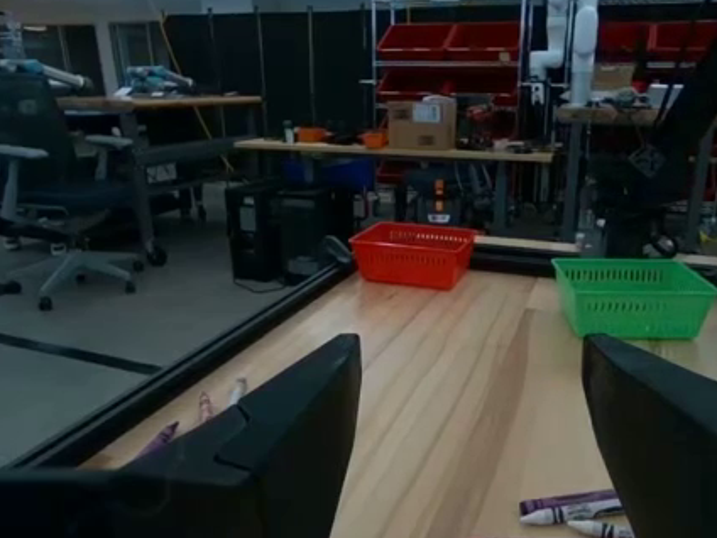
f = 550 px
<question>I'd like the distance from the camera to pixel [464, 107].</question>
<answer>299 cm</answer>
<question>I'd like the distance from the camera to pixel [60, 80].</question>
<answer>314 cm</answer>
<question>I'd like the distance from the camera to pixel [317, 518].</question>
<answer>8 cm</answer>
